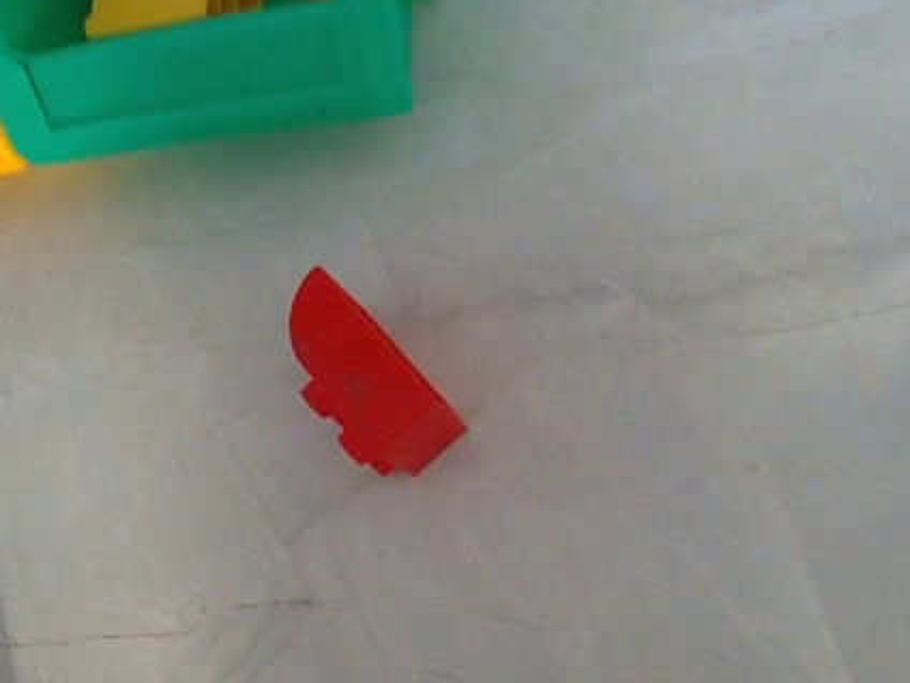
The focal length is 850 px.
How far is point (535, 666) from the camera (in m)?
0.203
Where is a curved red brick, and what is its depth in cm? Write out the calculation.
Pixel: (372, 374)
Opposite edges: (292, 307), (431, 465)
Size in the image = sqrt((431 - 292)^2 + (465 - 307)^2) = 210 px
Actual size ≈ 5.3 cm
Depth = focal length * actual size / size in the image = 850 * 5.3 / 210 = 21.5 cm
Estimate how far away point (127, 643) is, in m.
0.240
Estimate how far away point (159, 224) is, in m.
0.265
